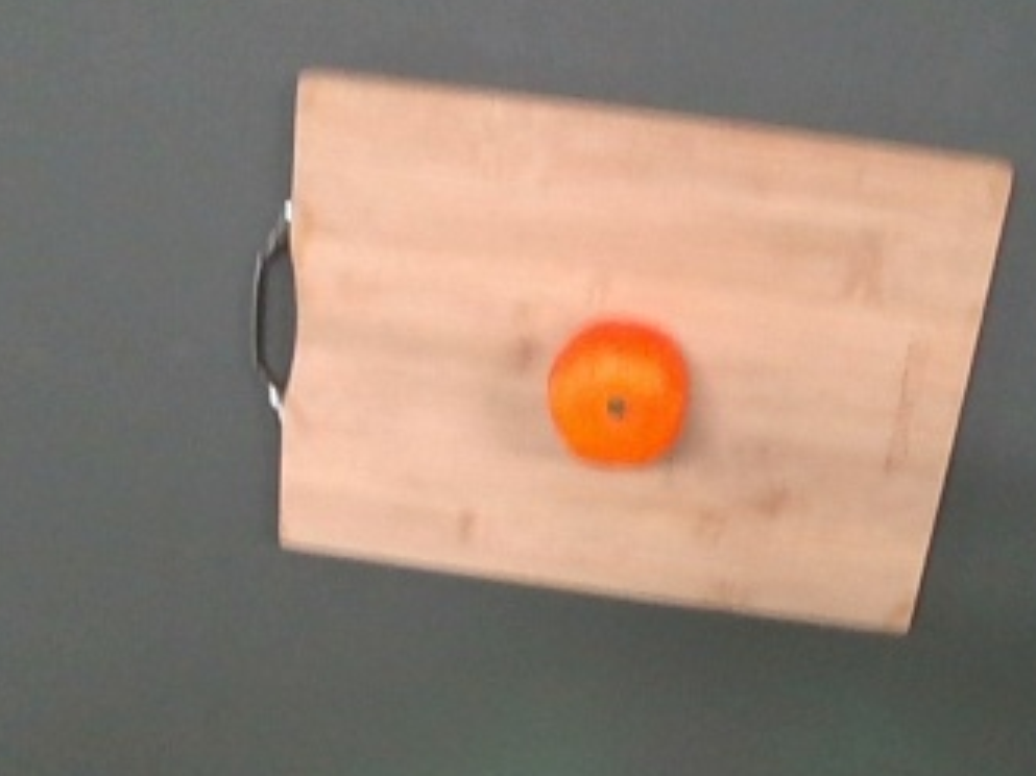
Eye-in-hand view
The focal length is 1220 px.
Input: Let's figure out how wide the orange is. (in mm) Reply in plain English.
Output: Maybe 61 mm.
Input: So how far away from us is the orange in this picture? (in mm) Reply in plain English.
Output: Maybe 534 mm.
